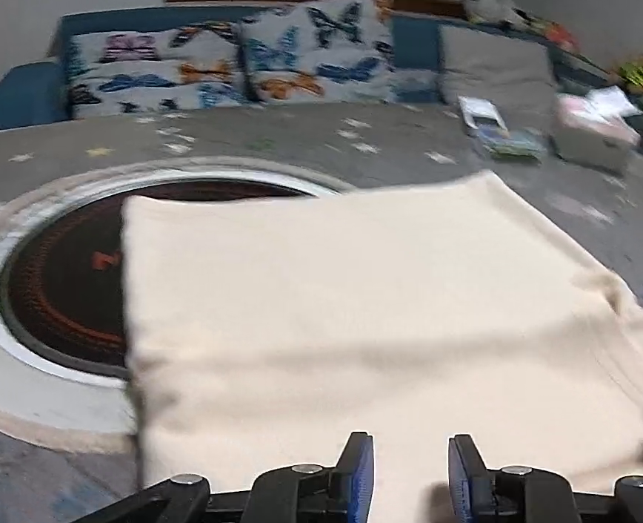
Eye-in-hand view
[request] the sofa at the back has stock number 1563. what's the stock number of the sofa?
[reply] it's 1563
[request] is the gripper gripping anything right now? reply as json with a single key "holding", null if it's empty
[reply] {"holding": null}
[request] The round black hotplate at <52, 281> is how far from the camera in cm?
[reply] 28.9 cm
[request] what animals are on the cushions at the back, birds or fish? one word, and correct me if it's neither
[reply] butterflies
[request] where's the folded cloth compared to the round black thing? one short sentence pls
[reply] the cloth is lying partly over the right side of the round black thing.
